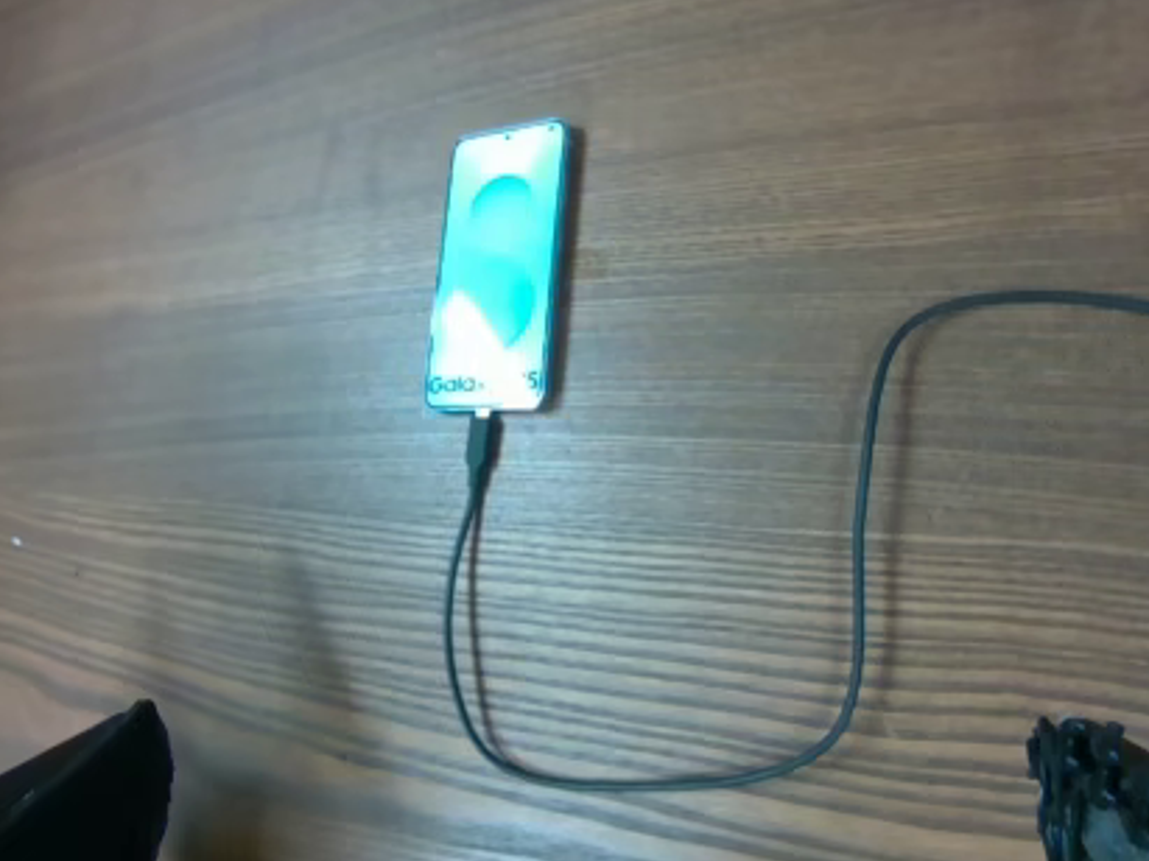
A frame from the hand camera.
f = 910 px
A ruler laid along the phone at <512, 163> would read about 5.7 inches.
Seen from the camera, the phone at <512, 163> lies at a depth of 17.9 inches.
